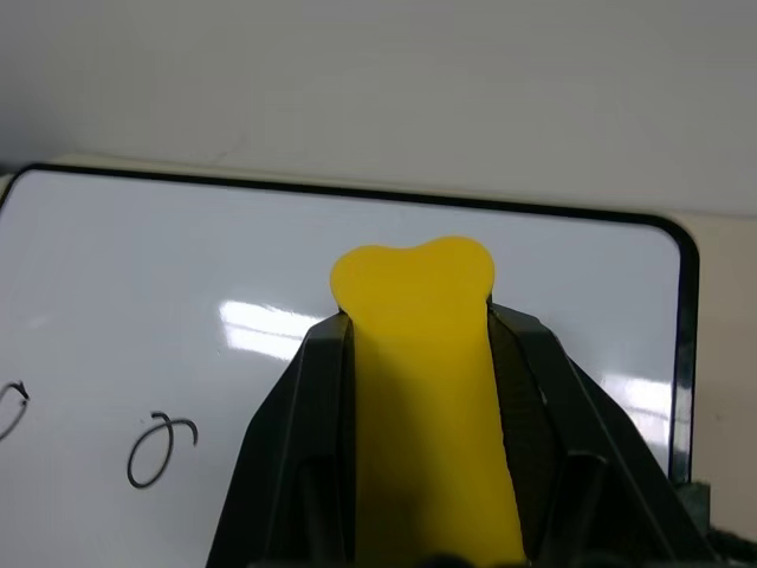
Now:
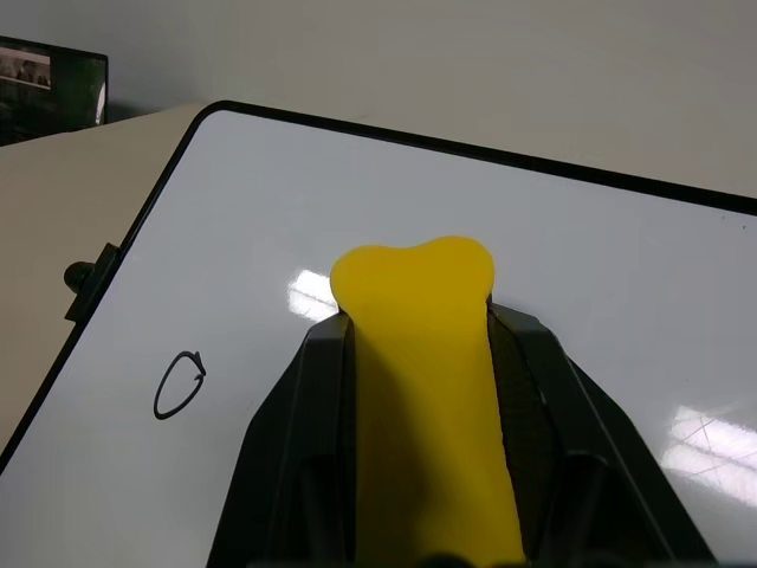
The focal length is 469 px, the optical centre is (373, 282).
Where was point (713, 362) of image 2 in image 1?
hidden
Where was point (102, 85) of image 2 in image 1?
out of view
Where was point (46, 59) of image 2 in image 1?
out of view
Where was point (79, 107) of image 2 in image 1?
out of view
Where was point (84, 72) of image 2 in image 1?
out of view
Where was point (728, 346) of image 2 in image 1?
hidden
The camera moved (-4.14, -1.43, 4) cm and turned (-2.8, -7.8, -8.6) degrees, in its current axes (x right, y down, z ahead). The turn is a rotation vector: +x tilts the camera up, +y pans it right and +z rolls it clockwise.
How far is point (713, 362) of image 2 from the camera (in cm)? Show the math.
Same point in image 1: hidden, so can't triangulate
Estimated depth ≈ 10.9 cm
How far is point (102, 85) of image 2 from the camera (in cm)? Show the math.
Same point in image 1: out of view, so can't triangulate
Estimated depth ≈ 84.1 cm
